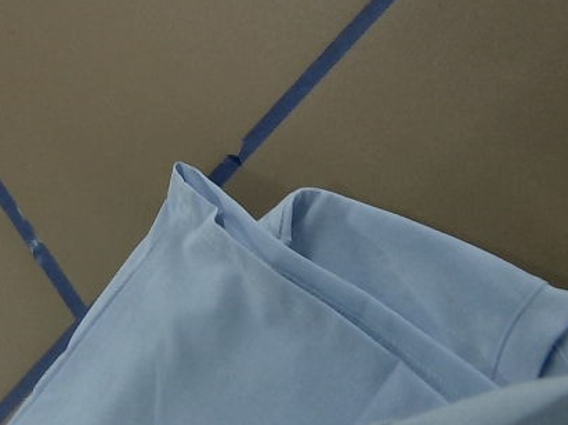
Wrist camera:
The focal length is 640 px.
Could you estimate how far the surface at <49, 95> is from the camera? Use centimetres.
~39.3 cm

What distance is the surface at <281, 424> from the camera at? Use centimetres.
~31.3 cm

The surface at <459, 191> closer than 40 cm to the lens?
yes

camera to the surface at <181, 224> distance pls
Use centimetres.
~34.6 cm

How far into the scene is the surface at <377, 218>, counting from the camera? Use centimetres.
~30.7 cm

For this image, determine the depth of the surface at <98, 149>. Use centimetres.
~37.3 cm

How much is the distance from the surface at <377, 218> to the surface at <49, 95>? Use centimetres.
~22.4 cm

